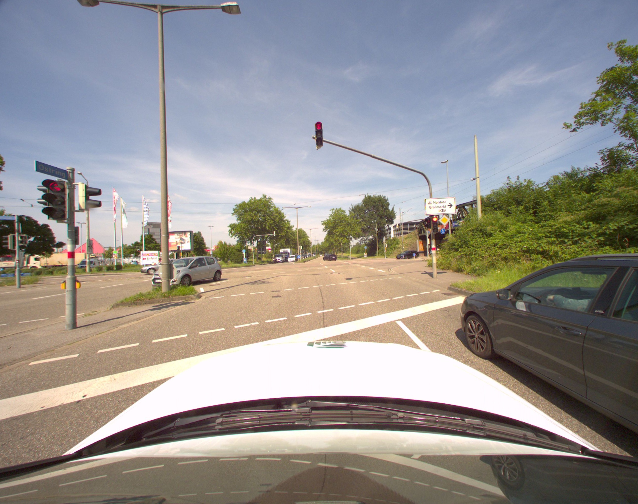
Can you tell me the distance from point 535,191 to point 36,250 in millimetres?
61629

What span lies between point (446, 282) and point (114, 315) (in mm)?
11799

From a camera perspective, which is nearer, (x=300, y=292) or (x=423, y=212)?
(x=300, y=292)

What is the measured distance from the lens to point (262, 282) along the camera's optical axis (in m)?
12.6

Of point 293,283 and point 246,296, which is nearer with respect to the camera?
point 246,296

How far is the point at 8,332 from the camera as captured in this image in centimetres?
515

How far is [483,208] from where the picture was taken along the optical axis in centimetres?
1972

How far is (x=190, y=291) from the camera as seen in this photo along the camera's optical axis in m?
8.34

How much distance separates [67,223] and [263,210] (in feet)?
140

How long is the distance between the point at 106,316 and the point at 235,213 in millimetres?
42410

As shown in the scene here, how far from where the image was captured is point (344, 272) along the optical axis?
58.7 feet

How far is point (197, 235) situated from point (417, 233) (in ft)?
169

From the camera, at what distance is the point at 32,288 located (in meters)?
14.1

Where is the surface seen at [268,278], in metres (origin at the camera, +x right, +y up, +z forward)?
(-3.36, -1.68, 14.50)

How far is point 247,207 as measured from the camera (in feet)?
146

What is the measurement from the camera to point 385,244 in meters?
61.0

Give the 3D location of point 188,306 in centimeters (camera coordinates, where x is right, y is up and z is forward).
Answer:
(-401, -164, 712)

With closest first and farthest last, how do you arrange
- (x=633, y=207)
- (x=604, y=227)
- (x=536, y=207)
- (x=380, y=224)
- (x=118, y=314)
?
(x=118, y=314) → (x=604, y=227) → (x=633, y=207) → (x=536, y=207) → (x=380, y=224)

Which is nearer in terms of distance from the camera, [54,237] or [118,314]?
[118,314]

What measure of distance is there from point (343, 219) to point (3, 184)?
5424cm

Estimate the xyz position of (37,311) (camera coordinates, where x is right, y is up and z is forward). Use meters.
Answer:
(-8.82, -1.86, 7.36)

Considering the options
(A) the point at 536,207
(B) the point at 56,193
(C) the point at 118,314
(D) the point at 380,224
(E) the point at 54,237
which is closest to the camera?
(B) the point at 56,193

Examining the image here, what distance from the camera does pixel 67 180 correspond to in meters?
5.12
